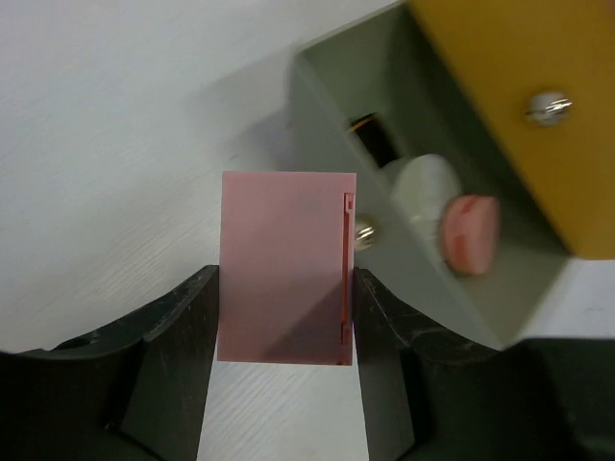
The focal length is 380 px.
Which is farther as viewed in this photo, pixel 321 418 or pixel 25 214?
pixel 321 418

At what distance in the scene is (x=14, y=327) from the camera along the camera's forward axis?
0.20m

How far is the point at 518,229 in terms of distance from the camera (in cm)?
28.2

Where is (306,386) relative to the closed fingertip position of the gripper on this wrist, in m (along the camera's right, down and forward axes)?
(0.009, 0.090, 0.113)

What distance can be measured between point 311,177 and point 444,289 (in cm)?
12.1

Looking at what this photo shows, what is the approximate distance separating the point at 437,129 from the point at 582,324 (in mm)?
280

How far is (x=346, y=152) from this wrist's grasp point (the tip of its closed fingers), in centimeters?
9.4

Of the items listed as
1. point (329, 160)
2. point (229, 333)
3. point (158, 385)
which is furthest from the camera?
point (329, 160)

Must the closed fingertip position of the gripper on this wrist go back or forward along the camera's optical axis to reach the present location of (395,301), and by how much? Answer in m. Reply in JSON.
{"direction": "back", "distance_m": 0.045}

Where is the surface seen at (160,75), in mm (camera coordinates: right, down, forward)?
(-100, -114, 268)

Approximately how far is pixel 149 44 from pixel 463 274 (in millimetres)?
284

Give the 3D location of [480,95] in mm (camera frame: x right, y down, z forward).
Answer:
(116, -89, 239)

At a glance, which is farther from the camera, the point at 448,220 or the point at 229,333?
the point at 448,220

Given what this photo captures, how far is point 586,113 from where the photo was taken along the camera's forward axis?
207 millimetres

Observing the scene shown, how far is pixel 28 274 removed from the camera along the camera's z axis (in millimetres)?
211

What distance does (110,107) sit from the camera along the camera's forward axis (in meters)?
0.25

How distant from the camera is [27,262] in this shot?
21.2 centimetres

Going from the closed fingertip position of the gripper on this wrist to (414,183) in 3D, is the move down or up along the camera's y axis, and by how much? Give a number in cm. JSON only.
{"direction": "up", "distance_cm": 5.0}

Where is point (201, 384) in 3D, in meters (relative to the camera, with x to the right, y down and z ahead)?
(-0.030, 0.046, 0.116)

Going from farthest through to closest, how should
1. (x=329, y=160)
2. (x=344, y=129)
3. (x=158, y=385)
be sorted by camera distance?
(x=329, y=160) → (x=344, y=129) → (x=158, y=385)

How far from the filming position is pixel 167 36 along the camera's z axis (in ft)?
0.91

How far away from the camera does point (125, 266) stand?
233mm

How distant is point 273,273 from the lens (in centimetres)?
14.3

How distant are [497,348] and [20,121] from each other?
313mm

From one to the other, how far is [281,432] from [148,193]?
0.594ft

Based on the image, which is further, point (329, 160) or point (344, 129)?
point (329, 160)

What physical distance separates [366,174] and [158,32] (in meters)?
0.19
